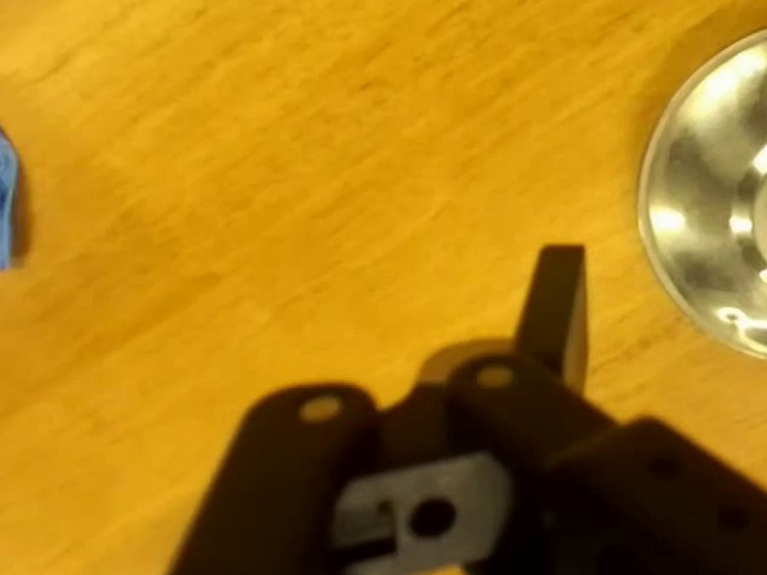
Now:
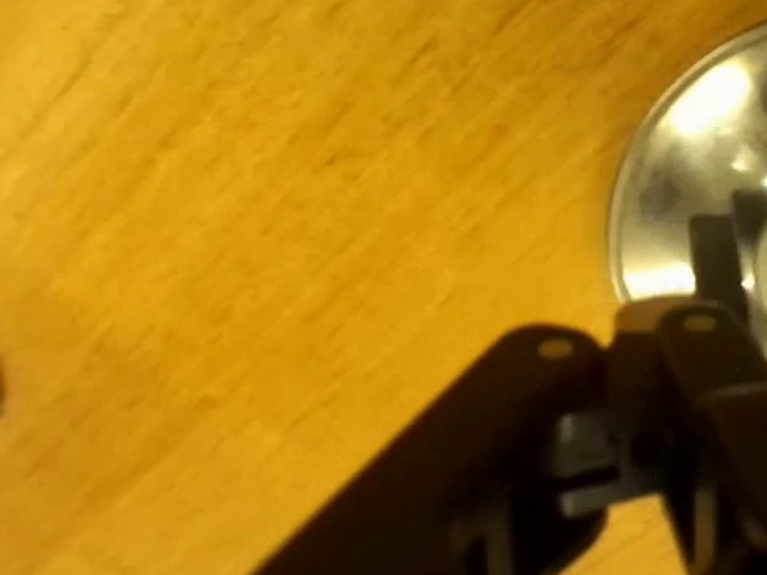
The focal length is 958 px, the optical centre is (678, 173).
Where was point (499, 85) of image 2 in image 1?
[513, 46]
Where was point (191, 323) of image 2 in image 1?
[213, 206]
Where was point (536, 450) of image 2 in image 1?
on the gripper
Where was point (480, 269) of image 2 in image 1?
[468, 193]
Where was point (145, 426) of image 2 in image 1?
[151, 292]
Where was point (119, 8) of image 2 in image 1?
out of view
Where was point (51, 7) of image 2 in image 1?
out of view
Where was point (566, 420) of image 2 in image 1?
on the gripper
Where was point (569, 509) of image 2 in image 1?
on the gripper
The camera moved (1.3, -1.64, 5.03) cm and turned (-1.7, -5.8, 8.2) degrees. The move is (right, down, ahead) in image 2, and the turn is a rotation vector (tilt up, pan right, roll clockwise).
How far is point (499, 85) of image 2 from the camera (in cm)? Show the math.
Same point in image 1: (513, 46)
Lens distortion: small
With the camera's turn undone = (513, 46) rotated by (1.7, 5.8, -8.2) degrees = (592, 37)
Parallax in x = 592 - 499 = 93 px
Pixels from centre = 592 - 678 = -86 px
Depth = (focal length * move right - pixels from centre * move ahead) / parallax = (958 * 1.3 - (-86) * 5.03) / 93 = (1245.4 - (-432.58)) / 93 = 1677.98 / 93 = 18.0 cm
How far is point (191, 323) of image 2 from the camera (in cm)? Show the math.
Same point in image 1: (213, 206)
Lens distortion: small
With the camera's turn undone = (213, 206) rotated by (1.7, 5.8, -8.2) degrees = (335, 233)
Parallax in x = 335 - 191 = 144 px
Pixels from centre = 335 - 678 = -343 px
Depth = (focal length * move right - pixels from centre * move ahead) / parallax = (958 * 1.3 - (-343) * 5.03) / 144 = (1245.4 - (-1725.29)) / 144 = 2970.69 / 144 = 20.6 cm
